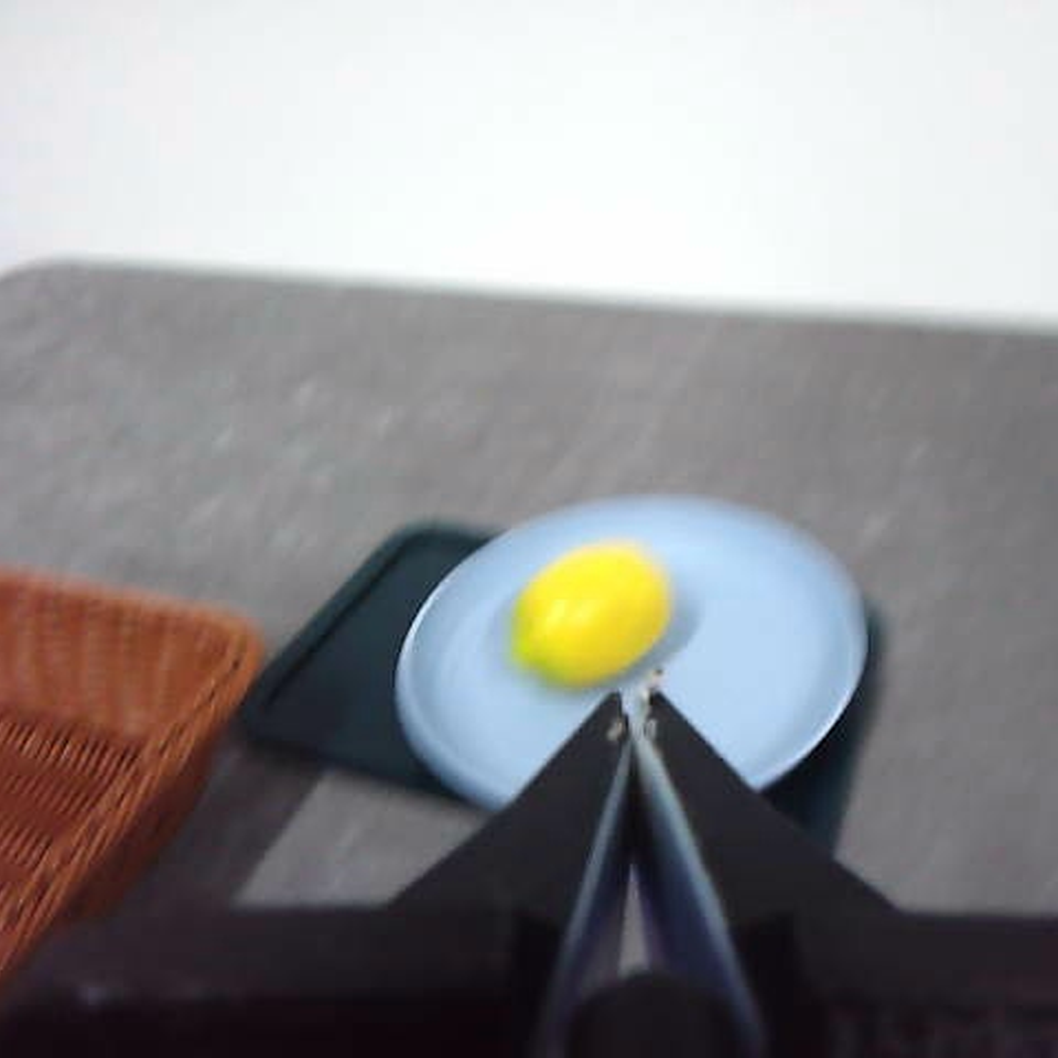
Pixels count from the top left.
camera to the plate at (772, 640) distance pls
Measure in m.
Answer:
About 0.451 m.
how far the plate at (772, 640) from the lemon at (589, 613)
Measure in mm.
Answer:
Roughly 92 mm in a straight line.
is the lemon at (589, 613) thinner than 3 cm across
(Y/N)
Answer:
N
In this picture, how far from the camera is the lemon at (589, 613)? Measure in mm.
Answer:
Approximately 411 mm.
